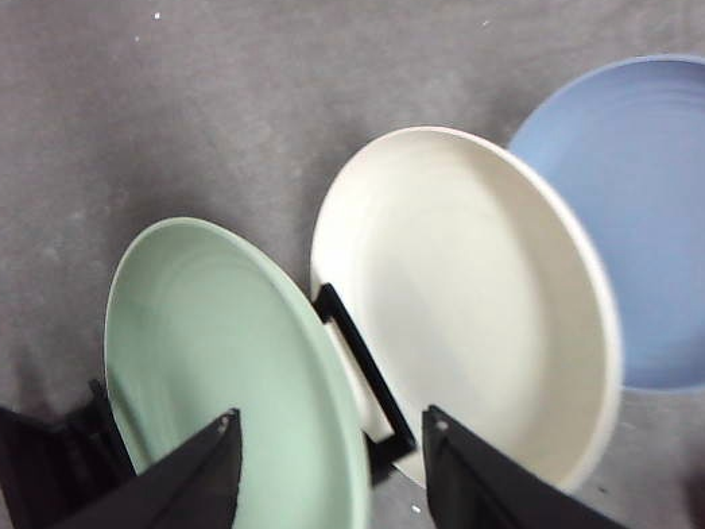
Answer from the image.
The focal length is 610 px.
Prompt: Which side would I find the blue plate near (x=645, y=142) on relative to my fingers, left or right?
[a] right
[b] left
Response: a

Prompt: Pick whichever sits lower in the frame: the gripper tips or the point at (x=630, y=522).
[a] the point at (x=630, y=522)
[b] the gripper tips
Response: a

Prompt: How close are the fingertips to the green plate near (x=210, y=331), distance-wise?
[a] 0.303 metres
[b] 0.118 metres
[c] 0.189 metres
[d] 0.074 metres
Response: c

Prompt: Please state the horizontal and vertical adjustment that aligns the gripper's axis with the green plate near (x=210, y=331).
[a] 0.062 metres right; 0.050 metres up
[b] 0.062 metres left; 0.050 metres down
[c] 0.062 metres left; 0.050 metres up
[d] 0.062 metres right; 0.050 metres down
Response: b

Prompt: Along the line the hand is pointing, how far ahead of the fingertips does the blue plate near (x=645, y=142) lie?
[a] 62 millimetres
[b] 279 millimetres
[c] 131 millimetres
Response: b

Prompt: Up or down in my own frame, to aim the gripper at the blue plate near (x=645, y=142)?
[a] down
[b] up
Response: b

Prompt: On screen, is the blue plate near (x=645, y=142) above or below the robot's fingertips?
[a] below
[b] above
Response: b

